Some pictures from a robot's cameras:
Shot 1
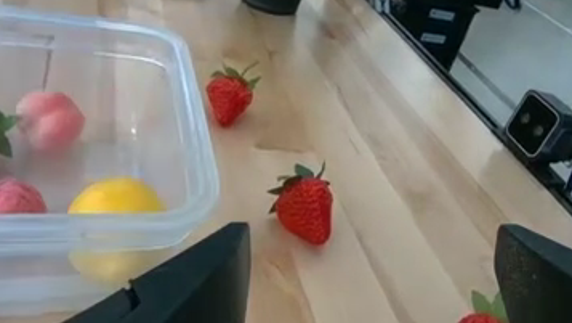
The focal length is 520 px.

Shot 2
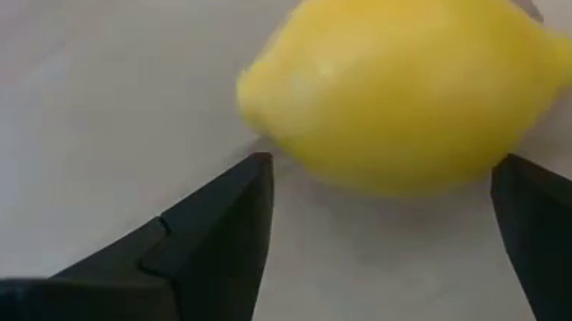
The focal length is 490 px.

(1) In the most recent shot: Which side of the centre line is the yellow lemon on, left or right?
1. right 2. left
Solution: 1
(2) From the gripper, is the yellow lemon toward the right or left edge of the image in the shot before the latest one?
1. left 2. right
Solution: 1
